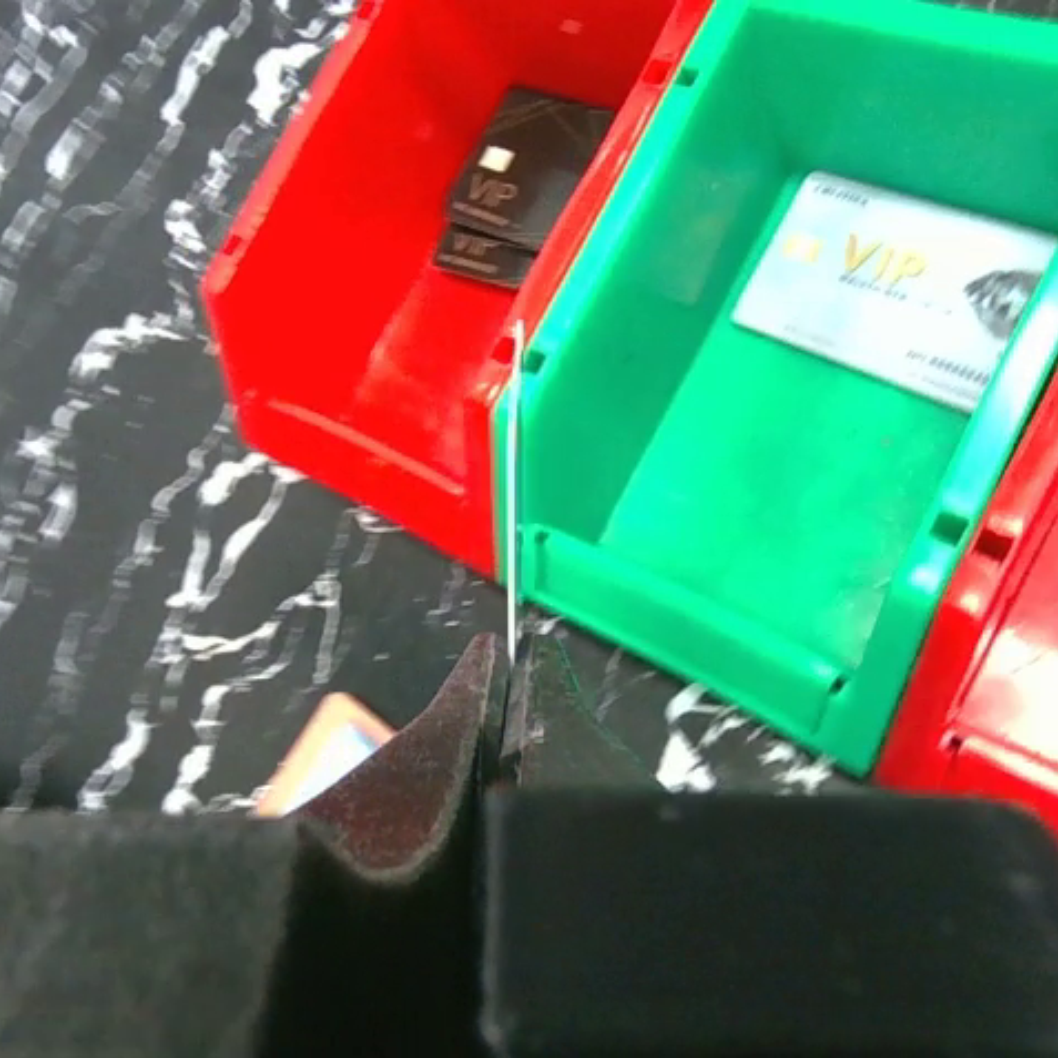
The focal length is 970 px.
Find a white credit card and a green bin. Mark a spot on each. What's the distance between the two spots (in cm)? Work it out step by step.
White credit card: at (890, 287), depth ≈ 29.7 cm
Green bin: at (753, 489), depth ≈ 30.3 cm
Gap in the image plane ≈ 7.5 cm
Depth gap = 30.3 − 29.7 = 0.6 cm
Straight-line distance = √(gap in the image plane² + depth gap²) = √(7.5² + 0.6²) = 7.5 cm
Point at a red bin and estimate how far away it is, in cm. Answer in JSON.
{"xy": [362, 333], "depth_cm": 36.0}
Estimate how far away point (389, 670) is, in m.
0.338
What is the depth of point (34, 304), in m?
0.460
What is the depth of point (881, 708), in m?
0.228
